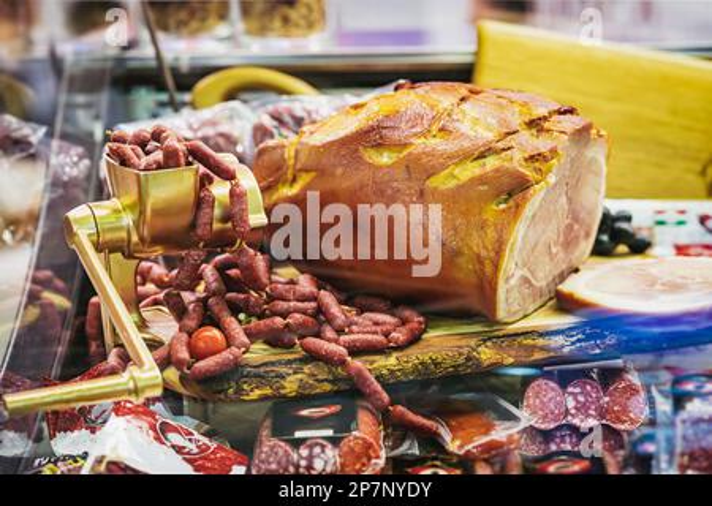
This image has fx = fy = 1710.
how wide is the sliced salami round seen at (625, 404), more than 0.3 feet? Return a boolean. false
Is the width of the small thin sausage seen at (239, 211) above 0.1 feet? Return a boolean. false
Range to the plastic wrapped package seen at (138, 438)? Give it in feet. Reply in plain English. Measured from the camera, the plastic wrapped package seen at (138, 438) is 5.0 feet away.
